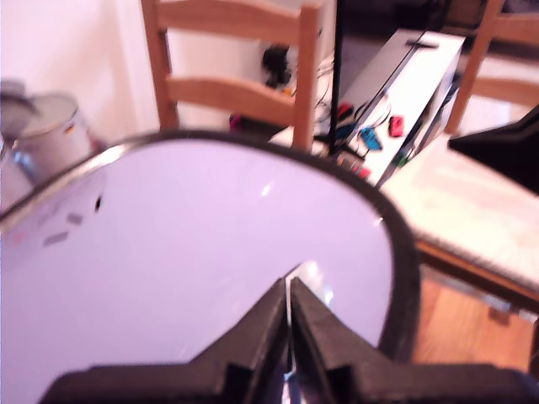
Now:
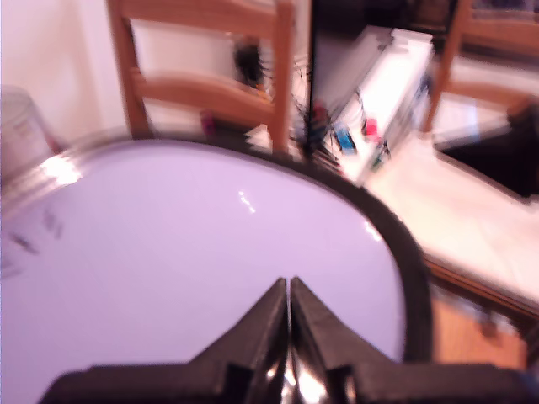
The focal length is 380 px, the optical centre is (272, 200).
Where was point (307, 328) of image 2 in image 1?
on the gripper
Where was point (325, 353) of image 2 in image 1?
on the gripper
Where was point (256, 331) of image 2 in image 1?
on the gripper
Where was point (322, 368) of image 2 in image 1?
on the gripper
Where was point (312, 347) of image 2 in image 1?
on the gripper
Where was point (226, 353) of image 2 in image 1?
on the gripper
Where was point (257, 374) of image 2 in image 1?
on the gripper
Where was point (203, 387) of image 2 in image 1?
on the gripper
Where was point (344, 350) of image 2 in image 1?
on the gripper
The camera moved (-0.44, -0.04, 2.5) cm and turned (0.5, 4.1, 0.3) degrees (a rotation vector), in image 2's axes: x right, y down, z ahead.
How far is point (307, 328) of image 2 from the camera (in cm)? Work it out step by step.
Same point in image 1: it moves with the camera, so can't triangulate
Depth by eye: about 9.4 cm
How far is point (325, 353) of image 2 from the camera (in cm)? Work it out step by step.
Same point in image 1: it moves with the camera, so can't triangulate
Depth by eye: about 8.2 cm
